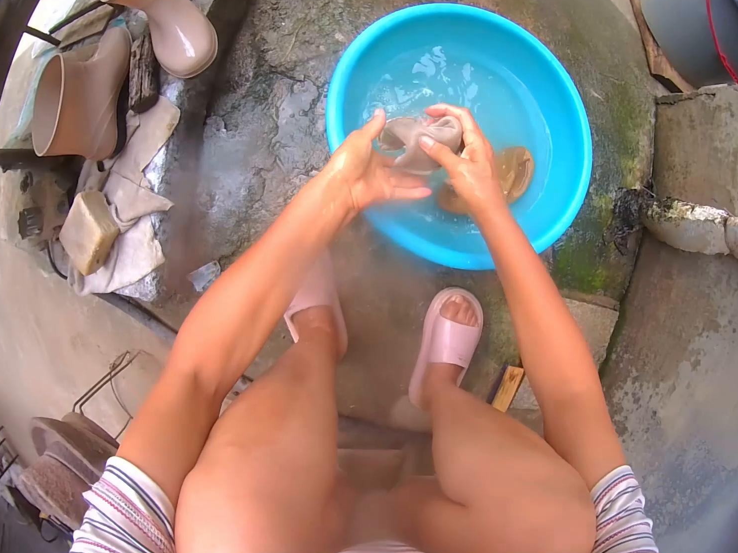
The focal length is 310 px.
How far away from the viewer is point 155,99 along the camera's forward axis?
0.948ft

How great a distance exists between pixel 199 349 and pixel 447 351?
39.4cm

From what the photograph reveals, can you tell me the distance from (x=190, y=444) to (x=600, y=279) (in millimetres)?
743

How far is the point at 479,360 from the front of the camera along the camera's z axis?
604mm

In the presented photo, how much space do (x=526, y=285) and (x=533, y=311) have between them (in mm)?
27

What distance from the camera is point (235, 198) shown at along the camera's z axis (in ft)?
1.529

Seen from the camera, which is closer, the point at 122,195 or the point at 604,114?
the point at 122,195

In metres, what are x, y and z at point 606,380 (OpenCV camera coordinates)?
(0.573, 0.250, 0.545)

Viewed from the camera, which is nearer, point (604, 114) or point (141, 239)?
point (141, 239)

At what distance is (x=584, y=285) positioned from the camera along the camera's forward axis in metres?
0.547

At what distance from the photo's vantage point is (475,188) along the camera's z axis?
10.72 inches

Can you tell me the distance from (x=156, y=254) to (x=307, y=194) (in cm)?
26.2

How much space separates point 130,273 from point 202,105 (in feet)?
0.925

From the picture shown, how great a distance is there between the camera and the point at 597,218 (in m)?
0.500

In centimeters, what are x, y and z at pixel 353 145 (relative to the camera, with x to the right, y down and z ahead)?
(-1.5, -12.7, 28.0)

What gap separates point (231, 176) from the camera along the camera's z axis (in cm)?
45.3

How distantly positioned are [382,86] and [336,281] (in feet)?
1.119

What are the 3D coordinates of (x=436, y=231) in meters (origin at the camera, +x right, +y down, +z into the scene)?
(0.098, -0.066, 0.437)

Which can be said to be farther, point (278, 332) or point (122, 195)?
point (278, 332)

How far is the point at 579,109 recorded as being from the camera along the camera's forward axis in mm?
353

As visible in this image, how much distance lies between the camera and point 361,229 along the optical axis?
52.8cm
